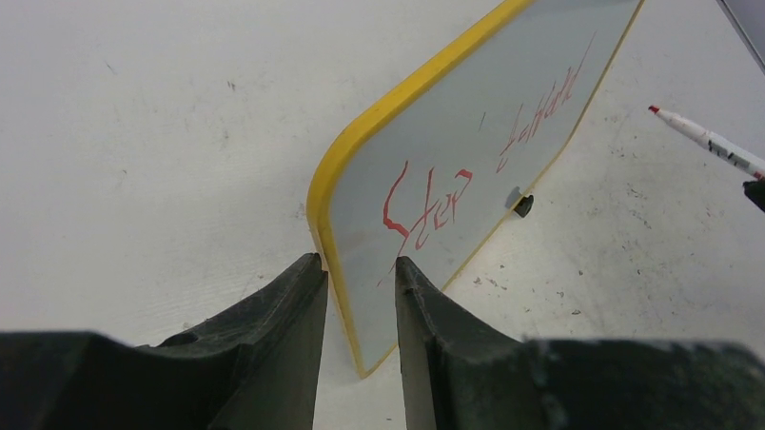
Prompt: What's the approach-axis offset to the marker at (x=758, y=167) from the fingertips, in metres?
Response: 0.091 metres.

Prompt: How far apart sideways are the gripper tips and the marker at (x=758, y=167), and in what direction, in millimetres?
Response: Right 227 millimetres.

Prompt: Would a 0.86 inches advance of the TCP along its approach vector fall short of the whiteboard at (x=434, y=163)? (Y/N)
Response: Y.

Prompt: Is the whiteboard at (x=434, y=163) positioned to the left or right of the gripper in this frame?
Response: Right.

